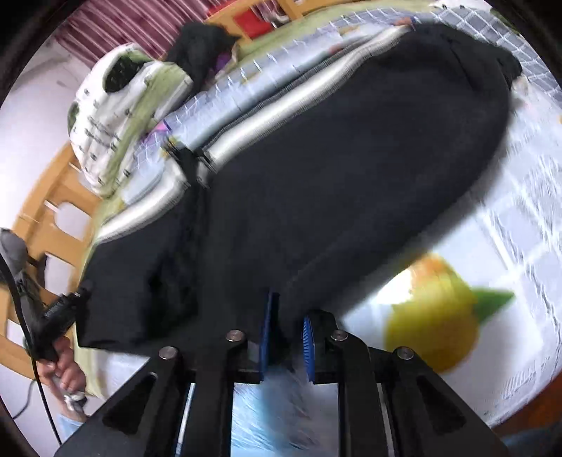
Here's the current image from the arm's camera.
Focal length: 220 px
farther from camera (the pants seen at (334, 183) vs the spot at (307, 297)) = the pants seen at (334, 183)
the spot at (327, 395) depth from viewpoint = 0.09m
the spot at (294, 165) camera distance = 0.16m
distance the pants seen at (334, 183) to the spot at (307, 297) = 0.08m
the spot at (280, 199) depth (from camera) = 0.15m
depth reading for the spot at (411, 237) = 0.11m
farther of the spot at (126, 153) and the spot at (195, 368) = the spot at (126, 153)
